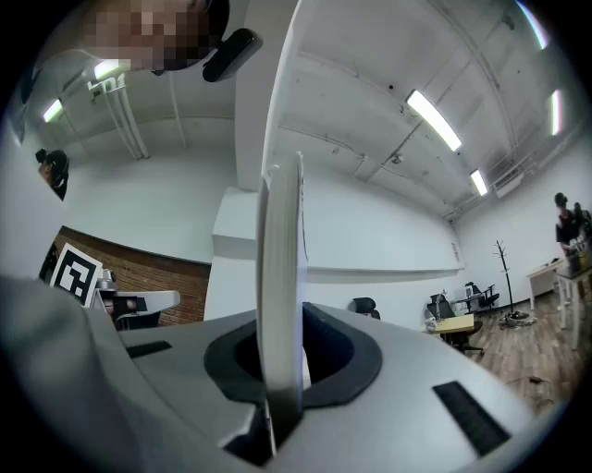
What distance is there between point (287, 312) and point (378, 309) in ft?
6.716

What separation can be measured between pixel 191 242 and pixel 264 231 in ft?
4.948

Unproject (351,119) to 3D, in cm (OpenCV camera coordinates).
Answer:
(78.7, -167.2, 158.4)

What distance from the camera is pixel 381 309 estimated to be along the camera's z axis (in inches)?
61.32

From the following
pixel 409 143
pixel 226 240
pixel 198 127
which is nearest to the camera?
pixel 226 240

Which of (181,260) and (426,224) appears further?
(426,224)

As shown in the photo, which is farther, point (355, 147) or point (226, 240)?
point (355, 147)

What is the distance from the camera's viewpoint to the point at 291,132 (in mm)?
1656

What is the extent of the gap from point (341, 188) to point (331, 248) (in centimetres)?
103.7

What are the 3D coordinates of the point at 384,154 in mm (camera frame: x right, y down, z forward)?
(1522, -1419, 2002)

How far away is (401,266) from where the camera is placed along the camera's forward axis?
1.744 metres

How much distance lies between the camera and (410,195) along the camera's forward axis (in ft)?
8.386

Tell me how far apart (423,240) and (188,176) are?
405.2cm

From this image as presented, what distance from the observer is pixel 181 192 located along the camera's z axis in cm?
135.2

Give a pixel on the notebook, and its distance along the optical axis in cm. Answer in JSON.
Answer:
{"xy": [280, 267], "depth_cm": 6.5}

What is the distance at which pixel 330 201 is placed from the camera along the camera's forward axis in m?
1.846

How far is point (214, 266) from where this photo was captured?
1111 millimetres

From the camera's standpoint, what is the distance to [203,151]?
5.508 ft
